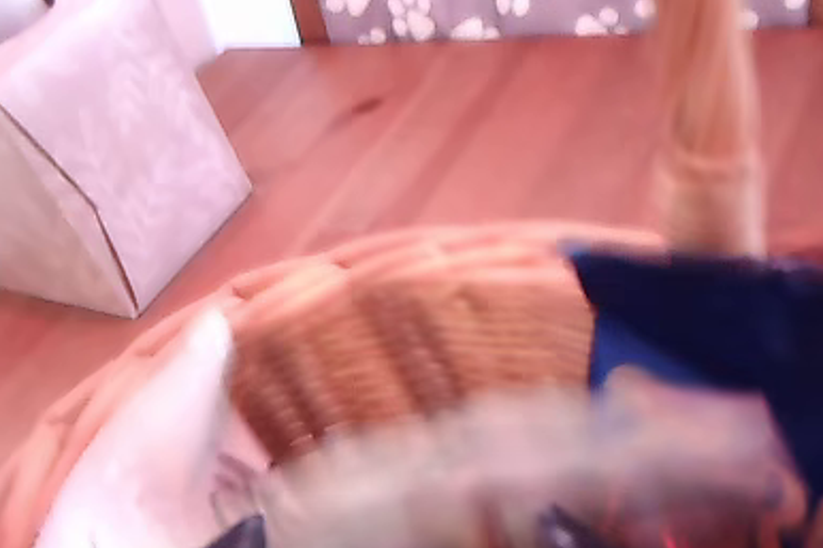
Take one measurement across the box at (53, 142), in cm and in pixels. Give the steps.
Physical size: about 12.4 cm
Opposite edges: (1, 43), (140, 307)
Size in pixels = sqrt((140 - 1)^2 + (307 - 43)^2) = 298 px
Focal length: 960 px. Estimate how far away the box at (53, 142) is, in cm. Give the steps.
Distance = focal length * physical size / size in pixels = 960 * 12.4 / 298 = 39.9 cm
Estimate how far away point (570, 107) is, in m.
0.45
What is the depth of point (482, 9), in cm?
51.5
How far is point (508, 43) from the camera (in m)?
0.51
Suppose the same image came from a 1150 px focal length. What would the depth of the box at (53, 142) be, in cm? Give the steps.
Distance = focal length * physical size / size in pixels = 1150 * 12.4 / 298 = 47.9 cm
